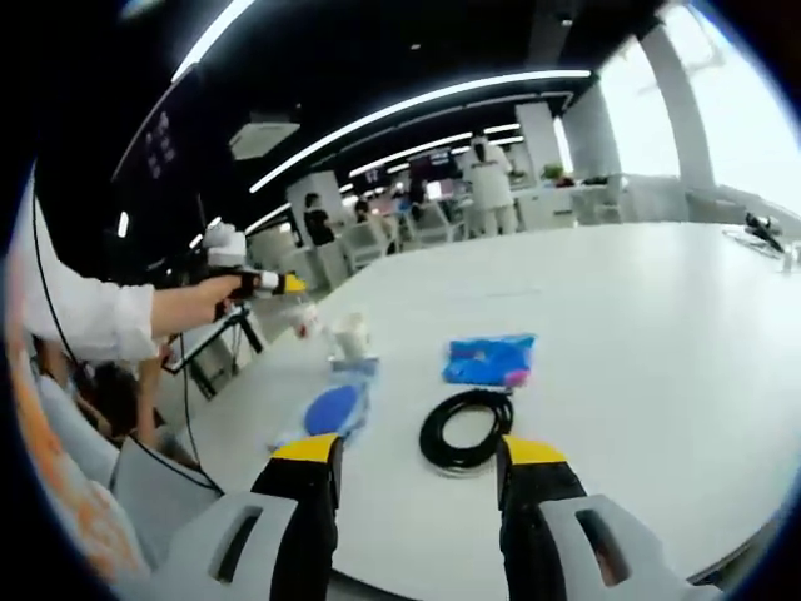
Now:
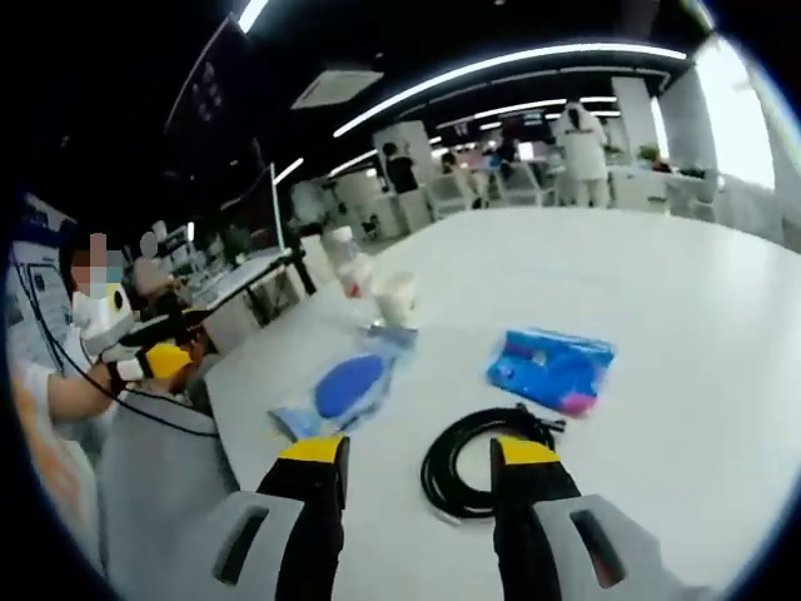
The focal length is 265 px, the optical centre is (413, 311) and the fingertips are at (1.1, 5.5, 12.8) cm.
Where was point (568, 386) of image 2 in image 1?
[506, 368]
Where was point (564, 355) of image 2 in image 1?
[498, 348]
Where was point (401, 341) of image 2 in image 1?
[365, 369]
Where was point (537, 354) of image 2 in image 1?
[477, 353]
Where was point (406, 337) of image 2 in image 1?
[369, 366]
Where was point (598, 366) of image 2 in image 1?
[525, 348]
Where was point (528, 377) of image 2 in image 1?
[475, 370]
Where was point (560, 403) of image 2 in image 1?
[503, 379]
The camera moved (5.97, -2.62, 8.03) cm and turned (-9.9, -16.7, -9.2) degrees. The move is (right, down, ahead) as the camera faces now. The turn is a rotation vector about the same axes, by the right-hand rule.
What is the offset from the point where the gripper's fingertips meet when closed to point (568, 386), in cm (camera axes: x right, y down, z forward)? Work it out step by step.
Match in image 1: (506, 368)
Lens distortion: too large to triangulate
Estimated depth ≈ 22.4 cm
Right of the camera ≈ 15.4 cm
Down from the camera ≈ 7.4 cm
Offset = (right, down, depth) - fingertips = (15.4, 7.4, 22.4) - (1.1, 5.5, 12.8) = (14.3, 1.9, 9.6) cm
If I closed now, would that point be between the fingertips? no
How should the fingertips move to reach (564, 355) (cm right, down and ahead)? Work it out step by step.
Match in image 1: (498, 348)
Lens distortion: too large to triangulate
Estimated depth ≈ 24.6 cm
Right of the camera ≈ 16.0 cm
Down from the camera ≈ 4.7 cm
Offset = (right, down, depth) - fingertips = (16.0, 4.7, 24.6) - (1.1, 5.5, 12.8) = (14.9, -0.8, 11.8) cm
If I closed now, would that point be between the fingertips? no
